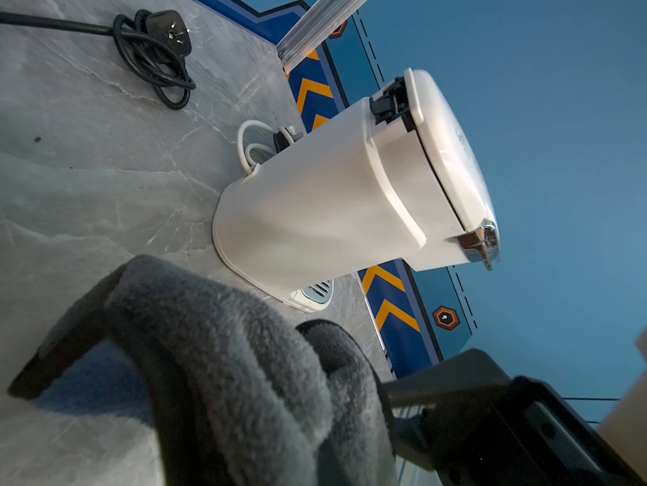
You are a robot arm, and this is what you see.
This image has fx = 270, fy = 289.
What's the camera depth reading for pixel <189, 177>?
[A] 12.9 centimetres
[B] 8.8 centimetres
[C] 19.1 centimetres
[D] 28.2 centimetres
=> D
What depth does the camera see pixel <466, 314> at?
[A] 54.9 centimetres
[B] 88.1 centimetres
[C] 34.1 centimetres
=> A
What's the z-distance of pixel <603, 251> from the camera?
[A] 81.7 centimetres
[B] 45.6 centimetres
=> B
